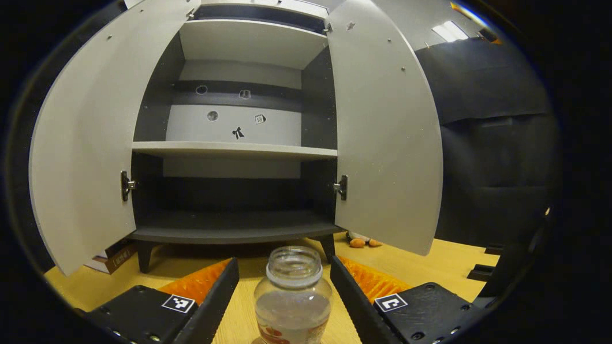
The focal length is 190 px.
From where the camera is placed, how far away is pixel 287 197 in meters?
0.67

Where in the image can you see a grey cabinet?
(239, 141)

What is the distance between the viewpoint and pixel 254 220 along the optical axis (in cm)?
46.8

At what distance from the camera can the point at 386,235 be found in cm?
30.4

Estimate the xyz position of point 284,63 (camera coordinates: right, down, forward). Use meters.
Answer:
(-0.075, -0.495, 0.628)

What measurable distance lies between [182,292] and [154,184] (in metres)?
0.47

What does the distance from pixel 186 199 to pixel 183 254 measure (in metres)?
0.20

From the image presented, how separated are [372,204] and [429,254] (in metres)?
0.37

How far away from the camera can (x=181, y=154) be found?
0.39 meters

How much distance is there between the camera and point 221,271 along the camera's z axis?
0.365 feet

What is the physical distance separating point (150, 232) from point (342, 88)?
0.59 meters

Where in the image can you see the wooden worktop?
(436, 265)

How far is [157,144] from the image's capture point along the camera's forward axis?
0.877ft

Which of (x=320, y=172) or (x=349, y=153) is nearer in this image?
(x=349, y=153)

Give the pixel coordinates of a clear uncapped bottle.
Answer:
(292, 303)

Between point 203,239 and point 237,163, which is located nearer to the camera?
point 203,239

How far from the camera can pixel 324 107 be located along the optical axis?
52.3 cm

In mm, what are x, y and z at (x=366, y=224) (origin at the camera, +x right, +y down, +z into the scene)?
(125, 120, 354)

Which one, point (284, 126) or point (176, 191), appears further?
point (284, 126)

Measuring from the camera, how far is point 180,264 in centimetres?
34.9
